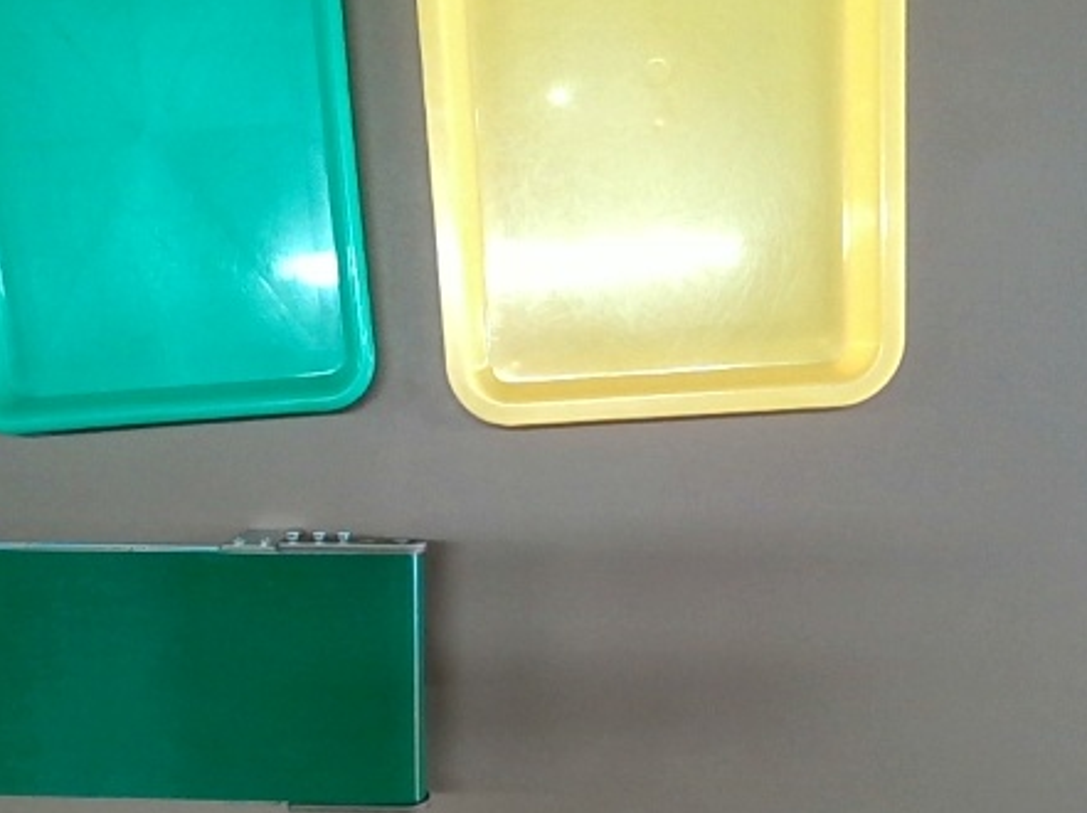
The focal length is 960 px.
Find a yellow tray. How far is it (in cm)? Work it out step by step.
Position in the image: (664, 129)
Edge pixels: (435, 188), (903, 188)
Apparent span = 903 - 435 = 468 px
Physical span ≈ 26.5 cm
Distance = focal length × physical span / apparent span = 960 × 26.5 / 468 = 54.4 cm
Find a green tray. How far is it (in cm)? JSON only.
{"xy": [134, 112], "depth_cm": 55.8}
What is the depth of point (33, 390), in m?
0.587
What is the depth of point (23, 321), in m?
0.581
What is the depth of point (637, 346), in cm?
57.5
